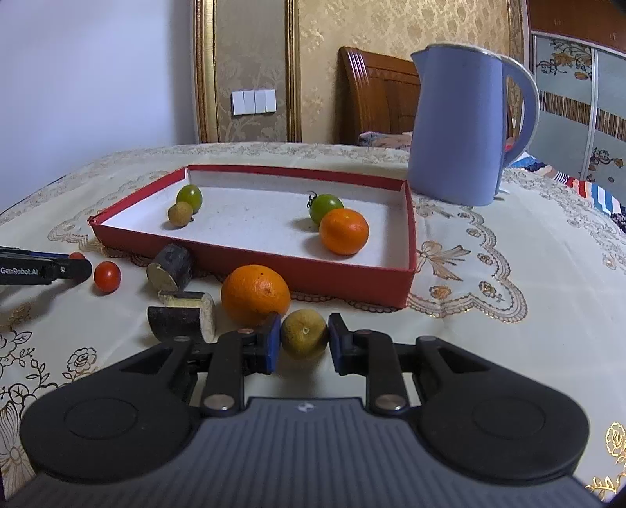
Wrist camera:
Which direction should a lid resting on the blue kettle be shifted in the image to cover the small orange at x=344, y=230 instead, right or left? Format: JSON
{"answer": "left"}
If you trim the photo inward from its right edge, which gets cut off first, the small orange at x=344, y=230 or the blue kettle? Format: JSON
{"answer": "the blue kettle"}
Suppose a cable pulls the blue kettle and the small orange at x=344, y=230 toward the lens at the same speed. Does the blue kettle arrive first? Format: JSON
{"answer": "no"}
If the small orange at x=344, y=230 and the blue kettle were lined up directly in front of the lens without changing how far each is from it, which would stay fully visible, the small orange at x=344, y=230 or the blue kettle? Format: JSON
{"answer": "the small orange"}
